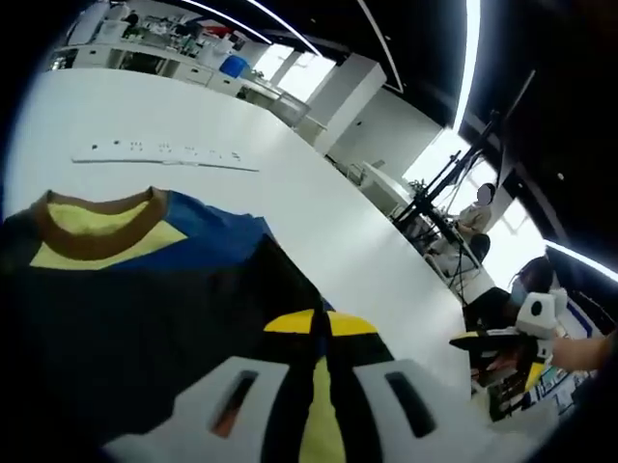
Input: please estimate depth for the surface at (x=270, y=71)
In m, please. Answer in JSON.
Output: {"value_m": 4.8}
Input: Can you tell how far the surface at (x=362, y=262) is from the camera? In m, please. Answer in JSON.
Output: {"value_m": 0.3}
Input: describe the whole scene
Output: A garment with black, blue and yellow areas and a brown neckline lies on a white table, with a gripper with yellow tips in front of it. Another gripper is held out at the right, near a person in a face mask. Behind are cluttered workbenches, bright windows and strip lights on a dark ceiling.
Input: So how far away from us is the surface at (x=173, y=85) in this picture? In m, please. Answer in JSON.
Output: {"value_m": 0.4}
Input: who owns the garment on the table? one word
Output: Unknown
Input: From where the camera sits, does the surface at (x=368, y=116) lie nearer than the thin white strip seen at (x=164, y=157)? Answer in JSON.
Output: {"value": false}
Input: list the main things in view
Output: garment, white table, power strip, grippers, people, ceiling lights
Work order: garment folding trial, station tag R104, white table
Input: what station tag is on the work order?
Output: R104
